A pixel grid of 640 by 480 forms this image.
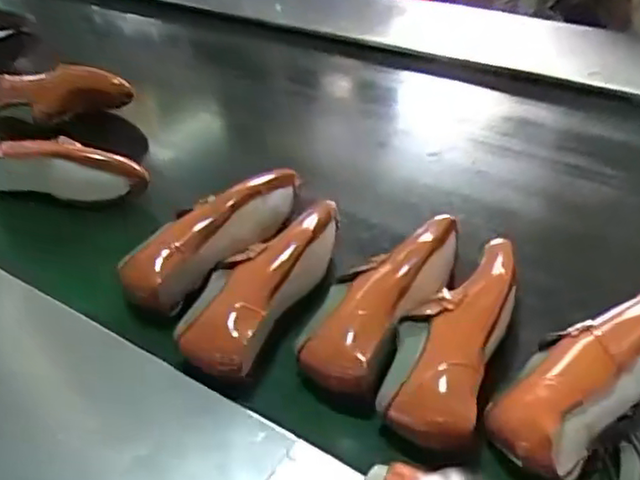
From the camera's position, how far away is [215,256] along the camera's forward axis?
0.761 metres

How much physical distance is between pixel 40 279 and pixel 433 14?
34.23 inches

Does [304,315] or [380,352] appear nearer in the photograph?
[380,352]

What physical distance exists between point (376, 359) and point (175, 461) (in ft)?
0.669

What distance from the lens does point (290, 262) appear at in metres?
0.707

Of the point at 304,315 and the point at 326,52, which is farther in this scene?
the point at 326,52

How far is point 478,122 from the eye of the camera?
1031 mm

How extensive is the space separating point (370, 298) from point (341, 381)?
0.283 feet

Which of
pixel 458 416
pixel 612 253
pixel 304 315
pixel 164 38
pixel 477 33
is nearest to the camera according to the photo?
pixel 458 416

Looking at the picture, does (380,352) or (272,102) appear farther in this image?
(272,102)

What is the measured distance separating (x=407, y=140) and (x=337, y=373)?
496mm

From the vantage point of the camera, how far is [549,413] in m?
0.559

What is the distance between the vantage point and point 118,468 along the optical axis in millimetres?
578

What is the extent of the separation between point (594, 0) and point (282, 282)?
3.534ft

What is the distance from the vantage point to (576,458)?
1.816 feet

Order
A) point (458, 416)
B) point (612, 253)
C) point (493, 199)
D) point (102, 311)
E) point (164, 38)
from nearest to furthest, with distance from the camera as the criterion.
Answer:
point (458, 416), point (612, 253), point (493, 199), point (102, 311), point (164, 38)

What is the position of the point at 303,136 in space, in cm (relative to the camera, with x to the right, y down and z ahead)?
(-2.7, -16.9, 106.0)

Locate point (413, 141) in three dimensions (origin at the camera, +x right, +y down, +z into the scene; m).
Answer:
(0.146, -0.153, 1.006)

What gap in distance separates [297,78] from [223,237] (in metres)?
0.513

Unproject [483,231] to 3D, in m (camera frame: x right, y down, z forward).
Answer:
(0.208, -0.011, 0.825)

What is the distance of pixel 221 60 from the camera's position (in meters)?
1.318

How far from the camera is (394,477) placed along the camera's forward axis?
1.586ft

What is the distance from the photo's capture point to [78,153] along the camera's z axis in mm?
898
